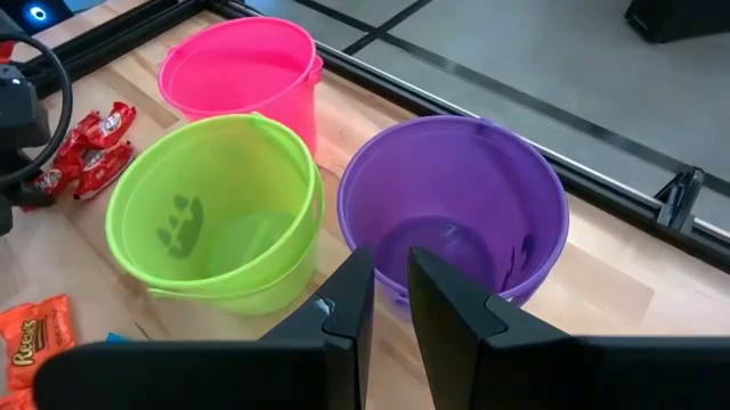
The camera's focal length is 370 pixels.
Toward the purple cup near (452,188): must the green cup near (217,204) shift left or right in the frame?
right
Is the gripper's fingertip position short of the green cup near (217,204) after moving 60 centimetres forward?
Nope
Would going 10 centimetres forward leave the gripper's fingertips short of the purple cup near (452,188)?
Yep
